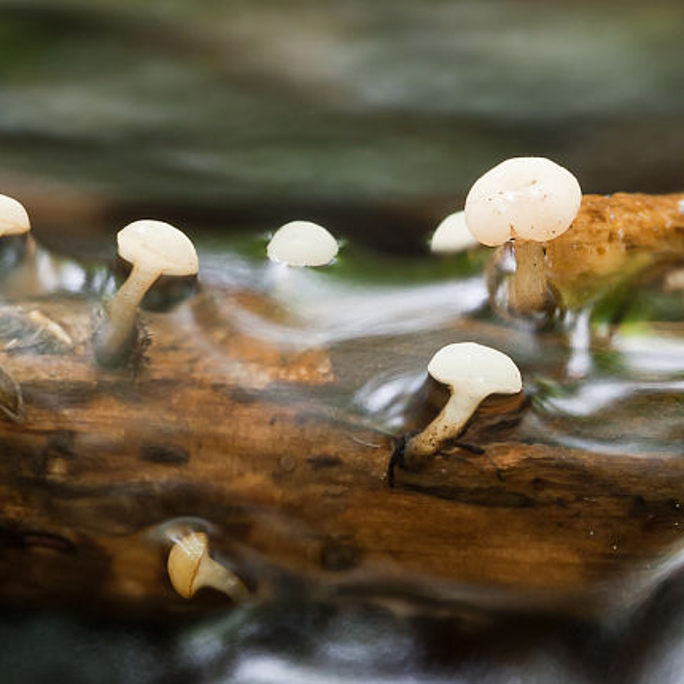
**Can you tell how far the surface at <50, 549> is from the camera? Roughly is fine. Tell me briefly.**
Looks like 111 mm.

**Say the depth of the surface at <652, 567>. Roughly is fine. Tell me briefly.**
The surface at <652, 567> sits about 108 mm away.

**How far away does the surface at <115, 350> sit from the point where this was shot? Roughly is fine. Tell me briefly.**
110 mm or so.

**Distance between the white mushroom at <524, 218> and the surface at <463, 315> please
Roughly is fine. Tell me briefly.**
Around 16 mm.

